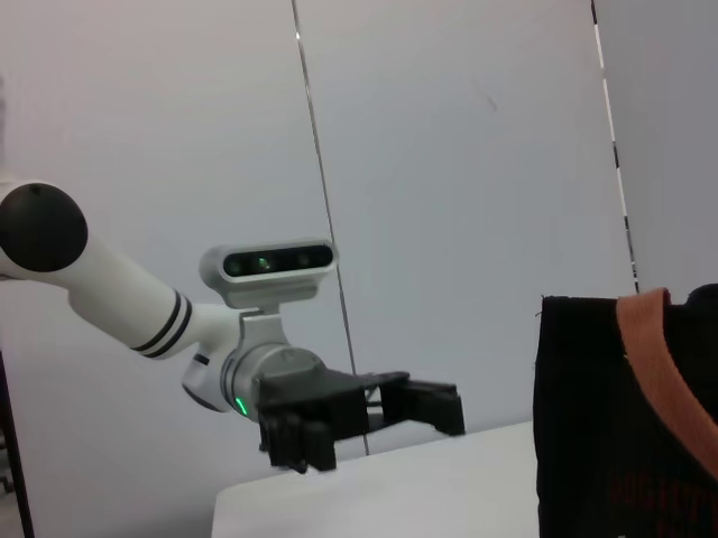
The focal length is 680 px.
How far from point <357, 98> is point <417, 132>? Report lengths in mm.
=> roughly 89 mm
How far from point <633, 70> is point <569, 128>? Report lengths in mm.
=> roughly 101 mm
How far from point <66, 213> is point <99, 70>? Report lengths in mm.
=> roughly 435 mm
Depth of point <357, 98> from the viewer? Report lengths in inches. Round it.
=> roughly 34 in
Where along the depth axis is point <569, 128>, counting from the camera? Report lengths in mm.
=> roughly 900 mm
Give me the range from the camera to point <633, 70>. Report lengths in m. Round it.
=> roughly 0.85 m
